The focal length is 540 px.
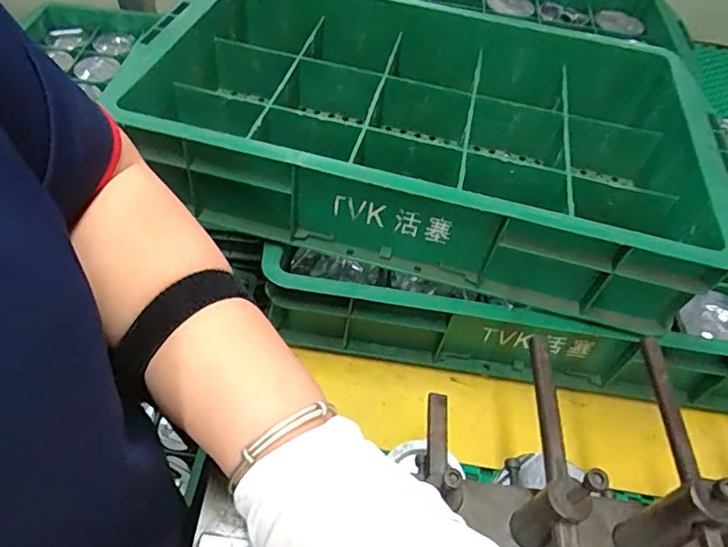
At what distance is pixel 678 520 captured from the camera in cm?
27.6

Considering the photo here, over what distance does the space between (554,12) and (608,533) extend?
2.990 ft

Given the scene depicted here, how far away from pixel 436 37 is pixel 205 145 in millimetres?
341

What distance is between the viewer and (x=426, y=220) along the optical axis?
0.42 metres

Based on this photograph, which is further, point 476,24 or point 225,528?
point 476,24

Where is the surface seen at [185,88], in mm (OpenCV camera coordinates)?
(-172, -178, 508)

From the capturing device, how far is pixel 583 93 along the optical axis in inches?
24.88

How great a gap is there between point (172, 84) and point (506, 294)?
1.196ft

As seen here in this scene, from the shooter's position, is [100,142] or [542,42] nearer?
[100,142]

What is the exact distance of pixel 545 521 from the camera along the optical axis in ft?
0.97

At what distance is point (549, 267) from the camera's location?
1.462ft

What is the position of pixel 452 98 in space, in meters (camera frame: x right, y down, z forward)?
(0.091, -0.182, 0.558)

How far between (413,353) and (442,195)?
0.20 meters

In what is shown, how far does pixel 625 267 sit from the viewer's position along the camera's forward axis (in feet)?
1.34

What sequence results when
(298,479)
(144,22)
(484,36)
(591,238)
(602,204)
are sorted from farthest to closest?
(144,22) > (484,36) > (602,204) > (591,238) > (298,479)

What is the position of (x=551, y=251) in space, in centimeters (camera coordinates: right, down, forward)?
(14.0, -1.7, 41.1)

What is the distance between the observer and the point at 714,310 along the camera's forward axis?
540mm

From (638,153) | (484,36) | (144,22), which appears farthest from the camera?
(144,22)

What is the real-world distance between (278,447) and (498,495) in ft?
0.52

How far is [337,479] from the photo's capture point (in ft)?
0.80

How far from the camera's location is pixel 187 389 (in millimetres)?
256

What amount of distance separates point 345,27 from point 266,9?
0.12 metres

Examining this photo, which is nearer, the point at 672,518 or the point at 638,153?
the point at 672,518
